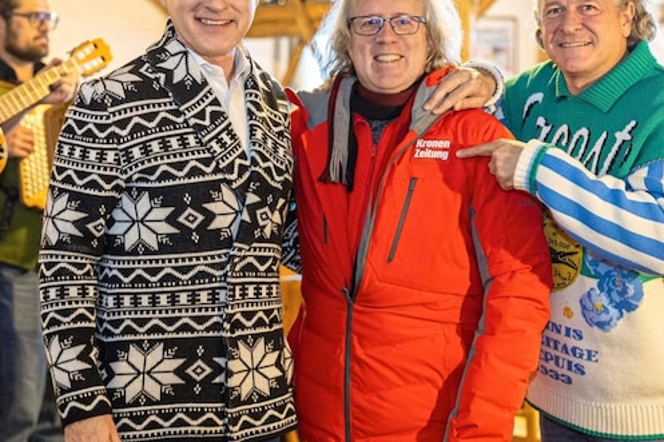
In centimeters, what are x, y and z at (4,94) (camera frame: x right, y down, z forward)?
(-91, -35, 319)

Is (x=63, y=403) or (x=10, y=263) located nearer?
(x=63, y=403)

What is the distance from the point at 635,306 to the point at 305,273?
23.4 inches

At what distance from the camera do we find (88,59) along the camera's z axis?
10.8ft

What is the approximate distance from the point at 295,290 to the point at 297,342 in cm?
167

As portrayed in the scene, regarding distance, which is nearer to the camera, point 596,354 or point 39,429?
point 596,354

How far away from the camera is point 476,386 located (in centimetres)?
182

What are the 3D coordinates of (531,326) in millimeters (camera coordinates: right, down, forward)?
(333, 177, 1869)

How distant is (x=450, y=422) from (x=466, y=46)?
260cm

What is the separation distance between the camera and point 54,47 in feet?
22.5

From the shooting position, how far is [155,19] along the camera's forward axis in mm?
7191

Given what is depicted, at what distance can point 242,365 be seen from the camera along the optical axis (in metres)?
1.86

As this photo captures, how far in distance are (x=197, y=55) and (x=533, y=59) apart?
21.7ft

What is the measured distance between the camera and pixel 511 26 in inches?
324

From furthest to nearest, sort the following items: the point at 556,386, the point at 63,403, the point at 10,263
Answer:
the point at 10,263 → the point at 556,386 → the point at 63,403

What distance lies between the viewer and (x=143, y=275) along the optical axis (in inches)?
71.5

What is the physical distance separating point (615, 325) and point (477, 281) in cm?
29

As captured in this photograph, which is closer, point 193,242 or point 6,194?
point 193,242

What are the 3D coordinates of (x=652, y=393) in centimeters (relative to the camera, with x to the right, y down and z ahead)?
(57, 31, 199)

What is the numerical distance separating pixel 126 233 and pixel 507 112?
34.1 inches

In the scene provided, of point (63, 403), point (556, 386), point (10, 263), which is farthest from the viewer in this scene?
point (10, 263)

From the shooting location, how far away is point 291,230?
2.12m

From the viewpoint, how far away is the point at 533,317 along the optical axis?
187cm
